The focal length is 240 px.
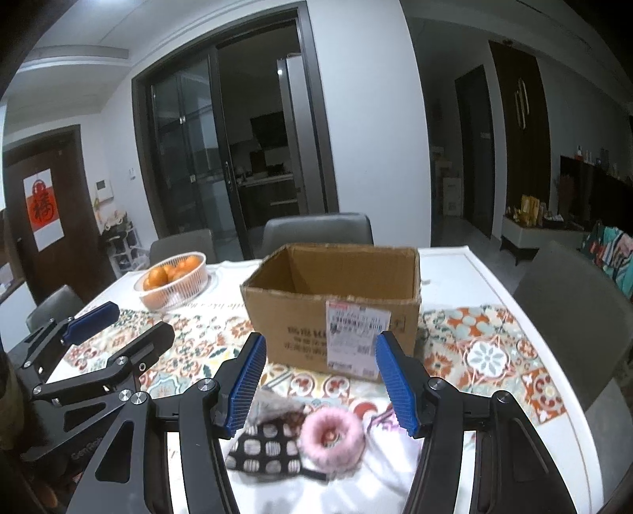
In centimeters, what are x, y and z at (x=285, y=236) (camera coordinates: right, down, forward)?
(-11.4, -11.9, 79.9)

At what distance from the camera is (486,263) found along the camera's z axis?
6.345 feet

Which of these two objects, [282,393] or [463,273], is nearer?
[282,393]

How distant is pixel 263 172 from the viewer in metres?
3.587

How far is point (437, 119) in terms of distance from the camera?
278.1 centimetres

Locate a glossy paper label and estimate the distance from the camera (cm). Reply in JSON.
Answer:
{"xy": [356, 340], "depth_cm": 28.8}

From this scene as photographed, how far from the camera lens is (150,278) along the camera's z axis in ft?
1.992

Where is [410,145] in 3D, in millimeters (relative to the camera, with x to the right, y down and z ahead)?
(530, -751, 1232)

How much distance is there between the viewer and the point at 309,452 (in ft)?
0.667

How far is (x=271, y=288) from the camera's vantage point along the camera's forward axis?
0.399 meters

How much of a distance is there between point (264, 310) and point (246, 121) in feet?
12.442

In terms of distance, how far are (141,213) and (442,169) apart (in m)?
3.823

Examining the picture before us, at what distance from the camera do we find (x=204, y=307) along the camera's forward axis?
1.892 feet

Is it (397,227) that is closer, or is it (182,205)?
(397,227)

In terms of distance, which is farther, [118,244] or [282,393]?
[118,244]

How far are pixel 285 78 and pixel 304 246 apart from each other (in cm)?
162.5

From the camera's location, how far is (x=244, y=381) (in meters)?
0.086

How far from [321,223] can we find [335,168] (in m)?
0.776
